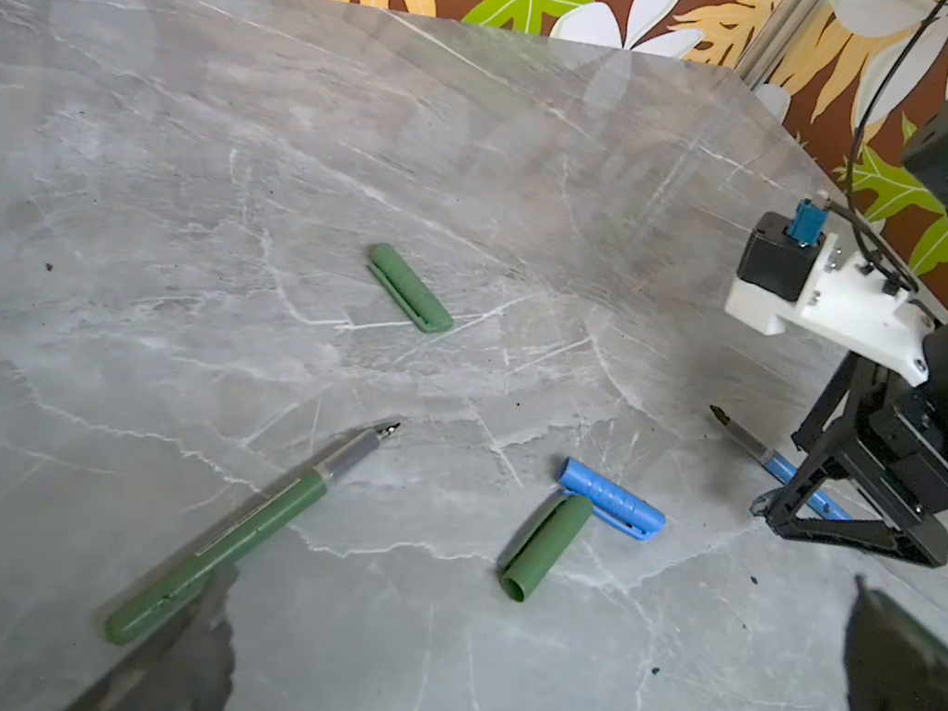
Operator: From the viewpoint of someone looking out from the camera, is the blue cap at (623, 507) on their left or right?
Robot: right
Operator: Suppose a robot must pull the dark green pen at (260, 522), not push it, so it lines up with the image centre. Which side of the dark green pen at (260, 522) should the gripper hold, right or left?
Robot: right
Operator: If objects are stored in an array ordered by image column, with index 0 at the left, which gets index 0: the dark green pen at (260, 522) or the blue cap at (623, 507)?
Robot: the dark green pen
Operator: In the camera view, is neither 'the gripper is right of the blue pen at (745, 437)' nor 'the blue pen at (745, 437) is left of the gripper' false?
Robot: no
